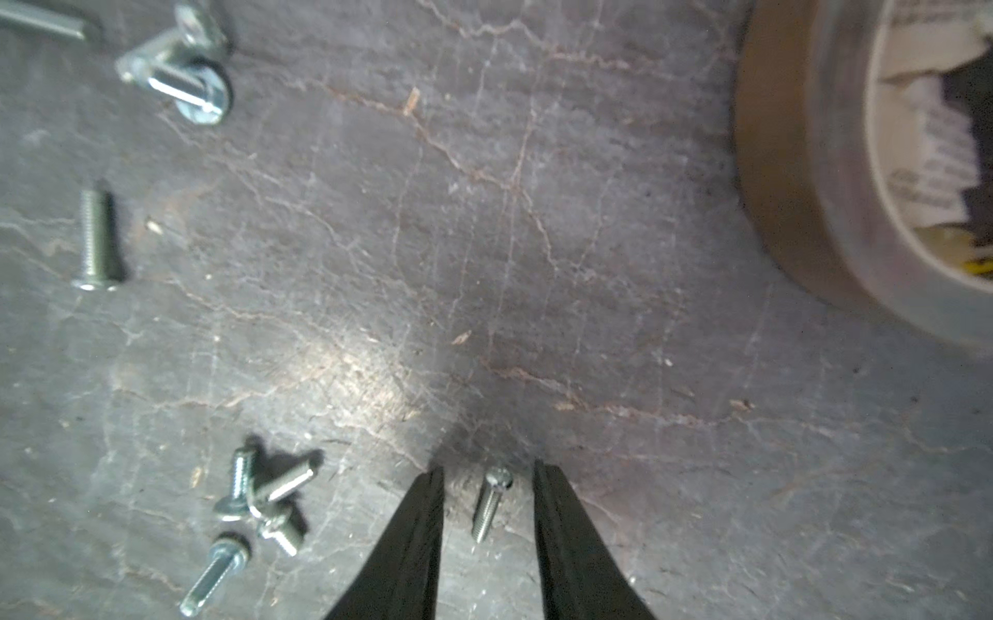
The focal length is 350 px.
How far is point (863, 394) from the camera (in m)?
0.093
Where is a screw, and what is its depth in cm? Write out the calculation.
Pixel: (498, 481)
Edges: (472, 533), (504, 467)
Size in pixels = √((504 − 472)² + (533 − 467)²) = 73 px
True size ≈ 2.2 cm
Depth = focal length × true size ÷ size in pixels = 350 × 2.2 ÷ 73 = 10.5 cm
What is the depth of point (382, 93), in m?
0.080
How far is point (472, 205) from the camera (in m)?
0.084
